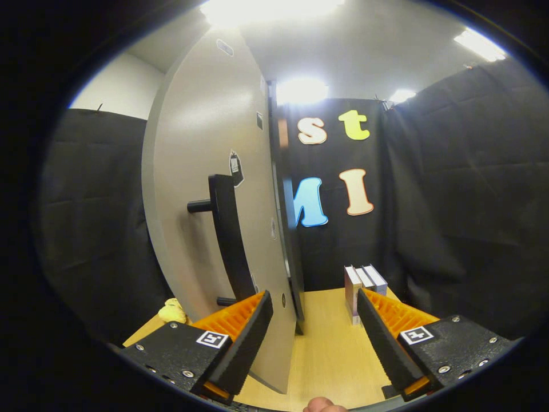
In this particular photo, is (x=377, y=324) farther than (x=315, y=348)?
No

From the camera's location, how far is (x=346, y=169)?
1086mm

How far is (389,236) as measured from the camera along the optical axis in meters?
1.008

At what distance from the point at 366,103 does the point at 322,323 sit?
1.584m

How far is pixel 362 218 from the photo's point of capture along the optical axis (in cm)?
105.0

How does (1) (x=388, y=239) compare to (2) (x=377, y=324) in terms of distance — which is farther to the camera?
(1) (x=388, y=239)

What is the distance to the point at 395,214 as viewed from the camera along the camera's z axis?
3.330 ft

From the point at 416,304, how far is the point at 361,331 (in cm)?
61.0

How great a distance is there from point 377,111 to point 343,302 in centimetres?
145.4

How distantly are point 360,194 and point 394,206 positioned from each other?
0.255 meters

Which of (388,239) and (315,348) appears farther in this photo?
(388,239)

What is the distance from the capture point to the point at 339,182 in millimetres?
1089

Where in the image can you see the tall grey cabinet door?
[202,189]

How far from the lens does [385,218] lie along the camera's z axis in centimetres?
102.0

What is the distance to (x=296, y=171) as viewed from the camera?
3.731 feet

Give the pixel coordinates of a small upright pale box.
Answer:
(364, 283)

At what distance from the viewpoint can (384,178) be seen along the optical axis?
3.409 ft

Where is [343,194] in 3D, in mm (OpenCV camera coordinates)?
(418, -85, 1080)

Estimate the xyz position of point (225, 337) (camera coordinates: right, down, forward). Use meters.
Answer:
(-0.031, 0.078, 0.073)

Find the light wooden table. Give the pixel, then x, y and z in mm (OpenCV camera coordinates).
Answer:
(327,343), at (145, 533, 448)
